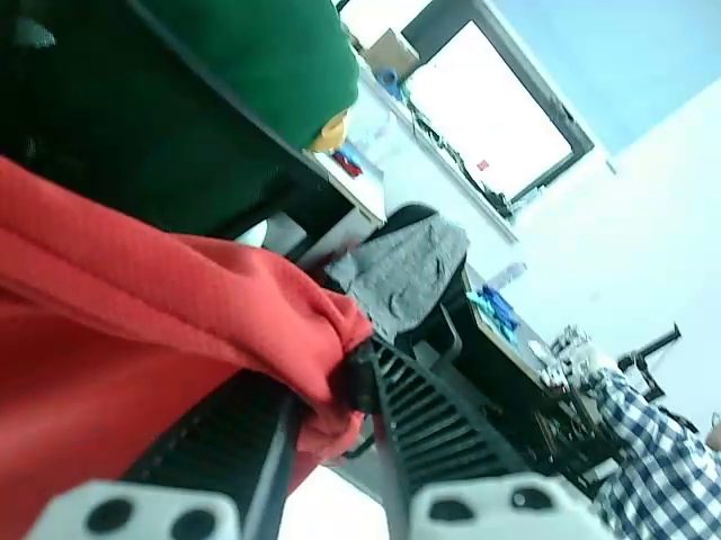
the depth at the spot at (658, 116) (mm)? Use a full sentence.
The distance between the lens and the spot at (658, 116) is 2615mm.
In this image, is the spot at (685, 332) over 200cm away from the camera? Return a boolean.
True
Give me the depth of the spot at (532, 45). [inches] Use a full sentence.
The estimated depth of the spot at (532, 45) from the camera is 101.1in.
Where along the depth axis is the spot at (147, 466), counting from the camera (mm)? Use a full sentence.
In this image, the depth of the spot at (147, 466) is roughly 84mm.
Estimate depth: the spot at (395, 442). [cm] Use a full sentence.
The distance between the lens and the spot at (395, 442) is 9.2cm.
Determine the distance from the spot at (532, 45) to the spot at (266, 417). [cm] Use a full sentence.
distance from the spot at (532, 45) to the spot at (266, 417) is roughly 285.7cm
